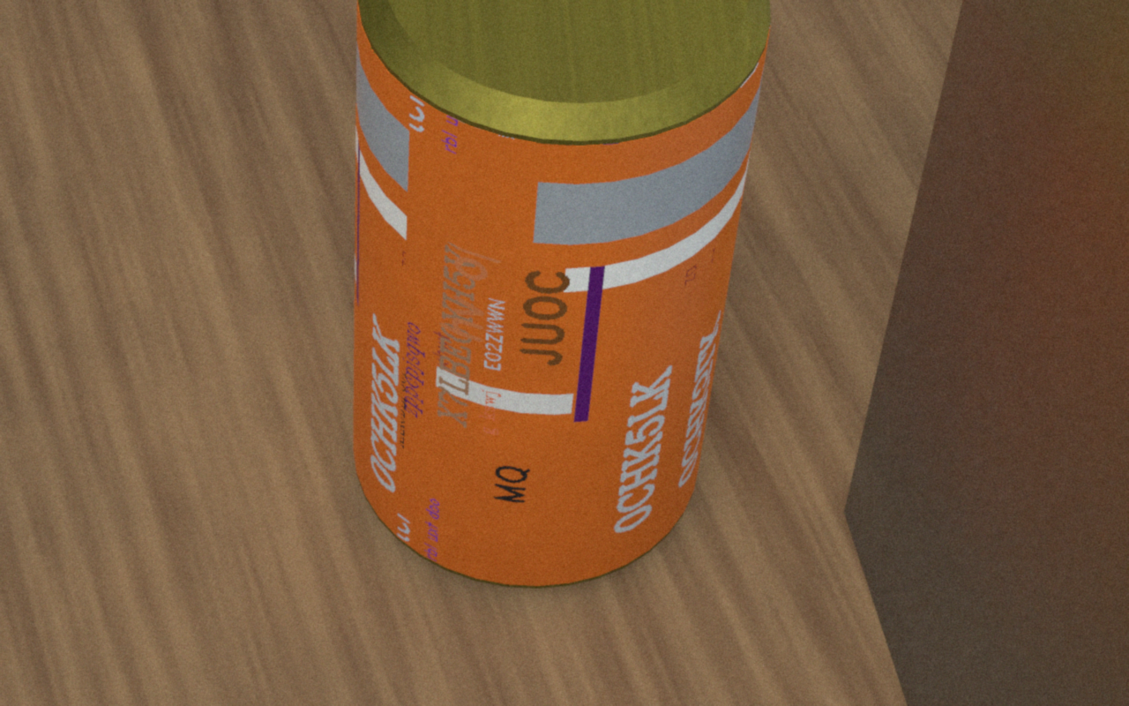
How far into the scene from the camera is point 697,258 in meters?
0.440

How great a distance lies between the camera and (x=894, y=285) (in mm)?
553

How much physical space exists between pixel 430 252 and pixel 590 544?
7.6 centimetres

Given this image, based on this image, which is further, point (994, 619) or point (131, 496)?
point (131, 496)

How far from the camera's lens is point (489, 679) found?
1.580 ft

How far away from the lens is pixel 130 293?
538mm

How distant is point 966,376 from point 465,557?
105 millimetres

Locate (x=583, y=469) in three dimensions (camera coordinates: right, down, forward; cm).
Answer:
(0.3, 2.0, 46.6)

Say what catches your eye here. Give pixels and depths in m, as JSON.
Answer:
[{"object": "can", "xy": [543, 270], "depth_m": 0.427}]

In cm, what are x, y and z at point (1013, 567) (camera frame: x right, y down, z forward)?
(7.0, 3.3, 41.8)

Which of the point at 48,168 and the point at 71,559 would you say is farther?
the point at 48,168

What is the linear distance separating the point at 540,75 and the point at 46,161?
0.185m

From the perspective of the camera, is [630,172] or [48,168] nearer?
[630,172]

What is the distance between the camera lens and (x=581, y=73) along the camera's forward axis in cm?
40.9

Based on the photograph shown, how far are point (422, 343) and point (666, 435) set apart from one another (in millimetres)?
50

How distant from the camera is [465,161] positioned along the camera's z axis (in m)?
0.413

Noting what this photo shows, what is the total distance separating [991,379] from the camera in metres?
0.419

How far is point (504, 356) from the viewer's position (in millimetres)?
443
